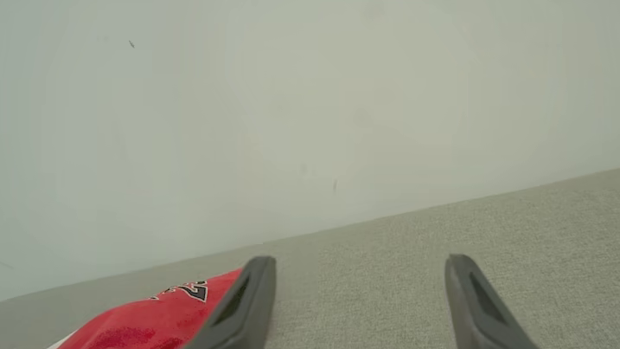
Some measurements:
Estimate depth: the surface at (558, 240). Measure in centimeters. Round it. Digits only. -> 29
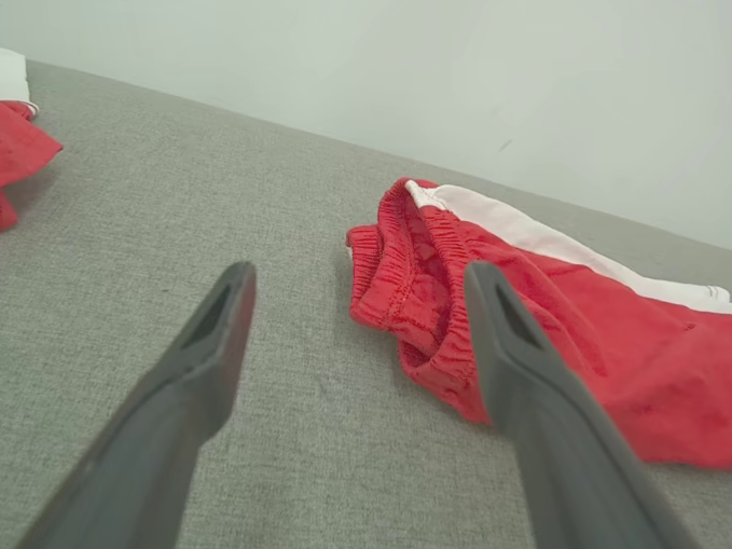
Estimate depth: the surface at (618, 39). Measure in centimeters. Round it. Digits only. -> 57
